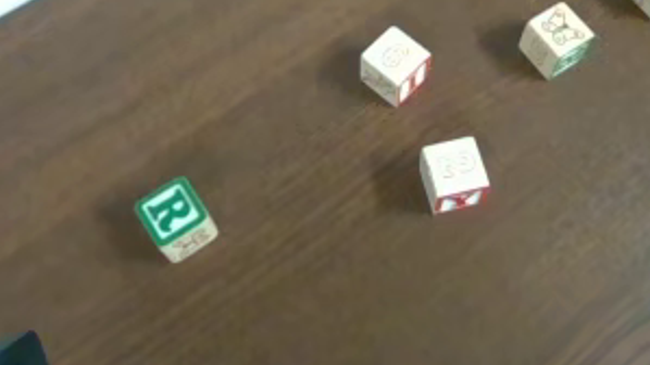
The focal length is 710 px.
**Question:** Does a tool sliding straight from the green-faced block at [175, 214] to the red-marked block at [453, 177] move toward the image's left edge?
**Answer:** no

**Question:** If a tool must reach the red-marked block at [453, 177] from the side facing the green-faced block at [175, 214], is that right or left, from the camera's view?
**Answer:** left

